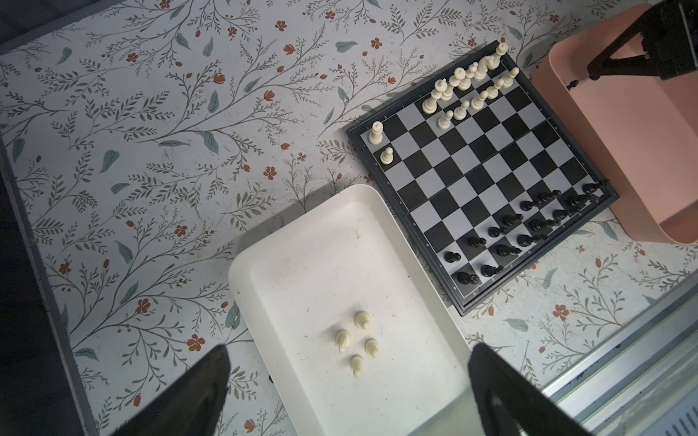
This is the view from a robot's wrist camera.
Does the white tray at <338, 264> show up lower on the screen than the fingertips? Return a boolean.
False.
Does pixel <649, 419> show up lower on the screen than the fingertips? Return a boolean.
True.
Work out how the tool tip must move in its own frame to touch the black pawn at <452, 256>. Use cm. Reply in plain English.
In the end effector's own frame, reaching the black pawn at <452, 256> takes a move of 12.2 cm to the right, 7.6 cm down and 17.2 cm forward.
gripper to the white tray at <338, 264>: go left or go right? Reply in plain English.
The white tray at <338, 264> is positioned to the gripper's left.
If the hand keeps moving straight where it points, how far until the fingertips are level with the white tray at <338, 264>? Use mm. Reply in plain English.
The along-axis distance from the fingertips to the white tray at <338, 264> works out to 182 mm.
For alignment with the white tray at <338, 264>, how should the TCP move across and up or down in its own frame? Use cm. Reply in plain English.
The alignment correction needed for the white tray at <338, 264> in the gripper frame is 1.0 cm to the left and 9.3 cm down.
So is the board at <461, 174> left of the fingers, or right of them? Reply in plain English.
Relative to the end effector, the board at <461, 174> falls on the right.
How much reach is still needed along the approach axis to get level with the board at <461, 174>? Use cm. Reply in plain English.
The board at <461, 174> lies ahead of the gripper tips, along the gripper axis, by 23.1 cm.
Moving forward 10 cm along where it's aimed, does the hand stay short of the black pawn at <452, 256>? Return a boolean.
true
